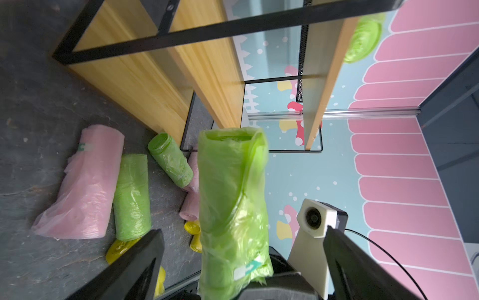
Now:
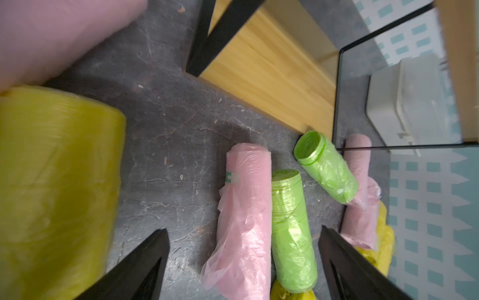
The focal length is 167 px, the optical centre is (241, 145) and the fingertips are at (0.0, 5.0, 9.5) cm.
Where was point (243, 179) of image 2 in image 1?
[96, 148]
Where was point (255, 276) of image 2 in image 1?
[94, 215]
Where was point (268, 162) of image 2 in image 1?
[120, 141]
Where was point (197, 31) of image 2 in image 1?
[70, 32]
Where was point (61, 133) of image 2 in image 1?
out of view
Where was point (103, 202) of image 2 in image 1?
out of view
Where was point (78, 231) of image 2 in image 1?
out of view
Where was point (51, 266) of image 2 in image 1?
out of view
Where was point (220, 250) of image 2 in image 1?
[61, 202]
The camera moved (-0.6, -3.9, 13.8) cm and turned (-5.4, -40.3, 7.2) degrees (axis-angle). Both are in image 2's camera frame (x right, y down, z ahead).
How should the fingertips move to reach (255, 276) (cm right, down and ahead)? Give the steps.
In image 1: (94, 215)
Lens distortion: small
Without the rotation = (94, 215) rotated by (5.4, 40.3, -7.2) degrees = (245, 189)
Shift in y = 189 − 276 = -87 px
Pixels from centre = 189 − 145 = 44 px
Depth = (focal length × move down − pixels from centre × move ahead) / shift = (167 × (-3.9) − 44 × 13.8) / (-87) = (-651.3 − 607.2) / (-87) = -1258.5 / (-87) = 14.5 cm
Right of the camera ≈ 1.2 cm
Down from the camera ≈ 10.6 cm
Offset = (right, down, depth) − fingertips = (1.2, 10.6, 14.5) − (0.0, 5.0, 9.5) = (1.2, 5.6, 5.0) cm
Between the fingers? no
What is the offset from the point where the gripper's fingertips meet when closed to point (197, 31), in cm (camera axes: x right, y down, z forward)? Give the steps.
In image 1: (70, 32)
Lens distortion: small, but non-square pixels can throw off triangulation
Depth ≈ 17.4 cm
Right of the camera ≈ -4.6 cm
Down from the camera ≈ -11.1 cm
Offset = (right, down, depth) − fingertips = (-4.6, -11.1, 17.4) − (0.0, 5.0, 9.5) = (-4.6, -16.1, 7.9) cm
Between the fingers? no
